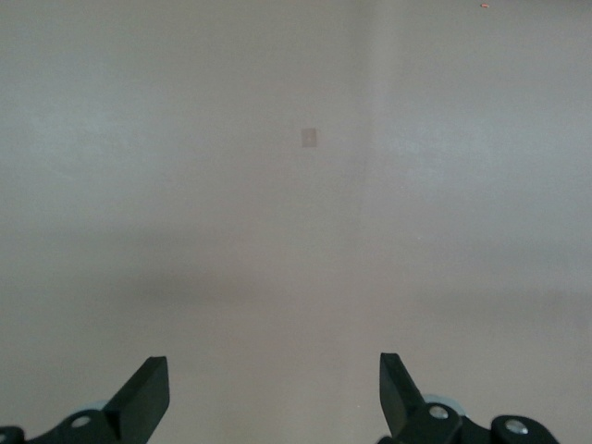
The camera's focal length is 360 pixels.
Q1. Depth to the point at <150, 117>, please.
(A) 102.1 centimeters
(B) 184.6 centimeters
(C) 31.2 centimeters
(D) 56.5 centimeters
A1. D

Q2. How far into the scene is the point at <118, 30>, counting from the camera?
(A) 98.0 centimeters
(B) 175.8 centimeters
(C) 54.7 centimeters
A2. C

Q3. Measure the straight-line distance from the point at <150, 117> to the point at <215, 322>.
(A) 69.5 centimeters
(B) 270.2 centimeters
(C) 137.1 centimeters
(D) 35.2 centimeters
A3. D

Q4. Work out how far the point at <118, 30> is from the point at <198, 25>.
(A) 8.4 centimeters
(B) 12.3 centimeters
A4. B

